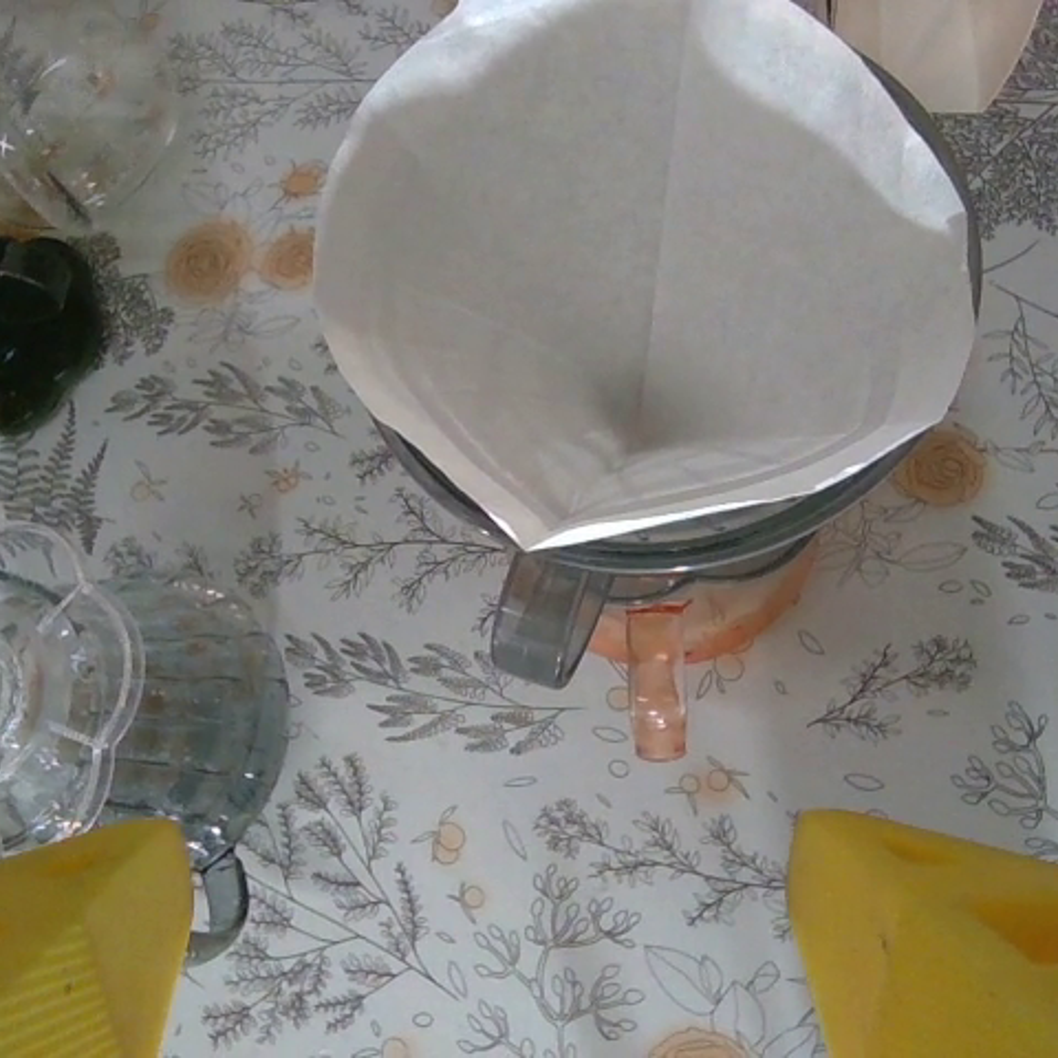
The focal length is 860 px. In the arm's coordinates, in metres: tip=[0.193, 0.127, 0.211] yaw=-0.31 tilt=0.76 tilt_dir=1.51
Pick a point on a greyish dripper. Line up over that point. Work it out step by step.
Greyish dripper: at (543, 622)
Where the gripper would land: (628, 808)
Offset right in the picture ≈ -0.001 m
Offset up in the picture ≈ 0.034 m
Picture right, in the arm's axes = (cos(yaw), sin(yaw)) = (cos(-0.31), sin(-0.31)) = (0.952, -0.305)
Picture up, in the arm's axes = (-sin(yaw), cos(yaw)) = (0.305, 0.952)
Move = offset right * picture right + offset up * picture up = -0.001 * (0.952, -0.305) + 0.034 * (0.305, 0.952) = (0.009, 0.033) m
Target = tip + move = (0.193, 0.127) + (0.009, 0.033) = (0.202, 0.160) m
Length of the move = sqrt(0.009^2 + 0.033^2) = 0.034 m
Lined up before the move (within 0.02 m)? 0.034 >= 0.02, so no
